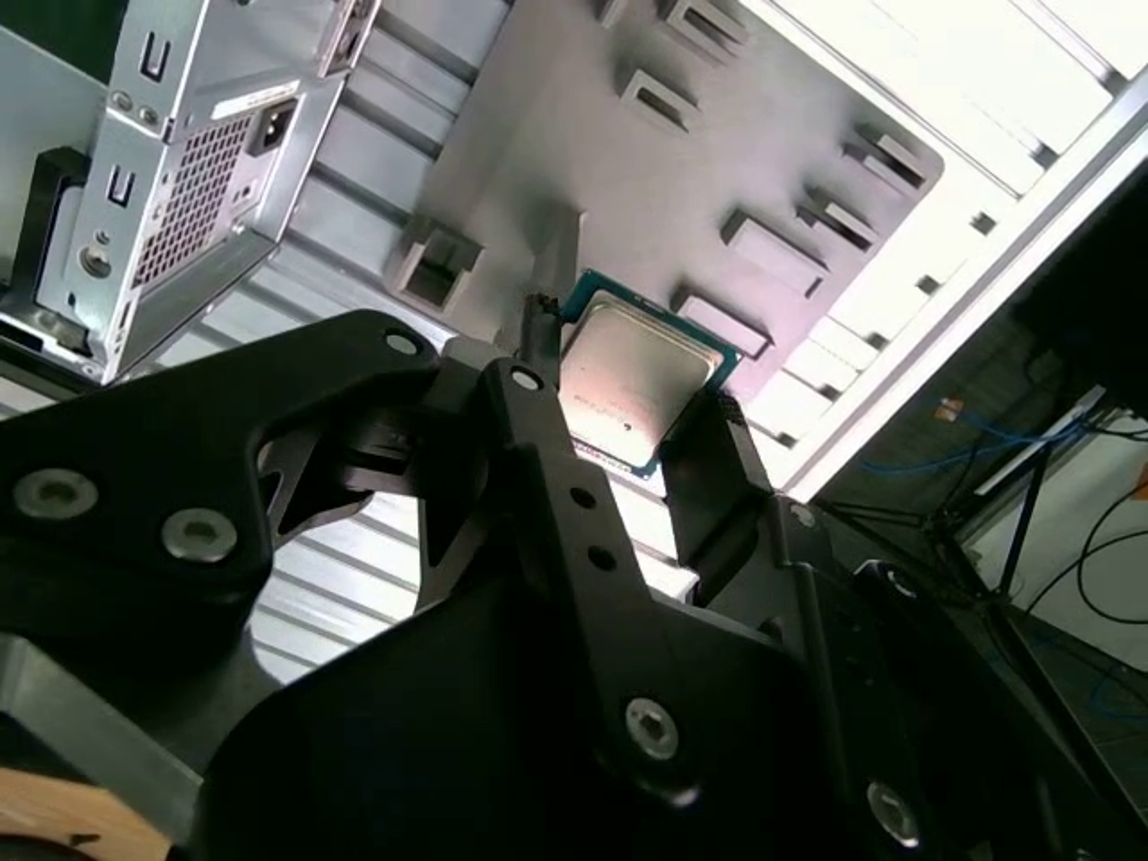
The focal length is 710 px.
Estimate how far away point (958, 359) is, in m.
1.337
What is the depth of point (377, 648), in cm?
6.7
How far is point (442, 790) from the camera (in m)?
0.058
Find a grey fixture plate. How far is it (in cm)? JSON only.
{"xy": [547, 142], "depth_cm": 34.5}
